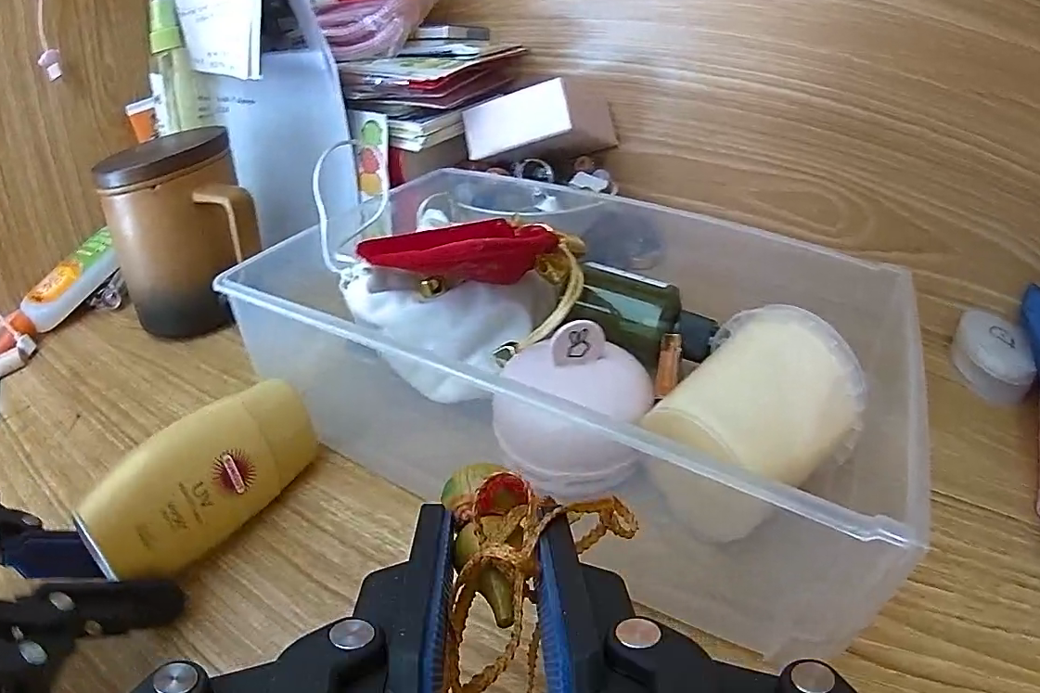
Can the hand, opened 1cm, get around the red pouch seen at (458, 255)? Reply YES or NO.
NO

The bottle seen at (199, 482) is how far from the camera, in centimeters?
18.4cm

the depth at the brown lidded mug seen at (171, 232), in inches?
10.9in

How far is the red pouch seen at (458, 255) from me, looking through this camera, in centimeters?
23.1cm

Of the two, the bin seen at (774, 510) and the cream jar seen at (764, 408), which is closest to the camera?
The bin

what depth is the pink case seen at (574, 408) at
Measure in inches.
5.5in

